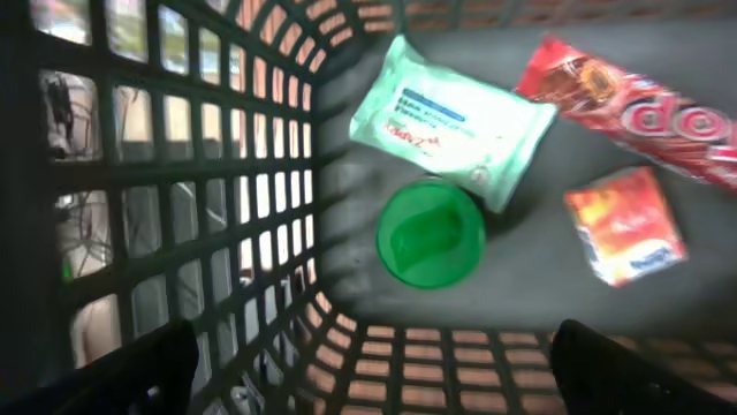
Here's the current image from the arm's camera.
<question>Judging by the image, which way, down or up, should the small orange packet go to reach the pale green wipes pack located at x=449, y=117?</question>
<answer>up</answer>
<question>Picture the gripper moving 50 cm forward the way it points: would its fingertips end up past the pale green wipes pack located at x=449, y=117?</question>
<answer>Yes.</answer>
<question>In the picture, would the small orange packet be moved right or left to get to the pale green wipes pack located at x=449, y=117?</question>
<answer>left</answer>
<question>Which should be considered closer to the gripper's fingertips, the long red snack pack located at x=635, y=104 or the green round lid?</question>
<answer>green round lid</answer>
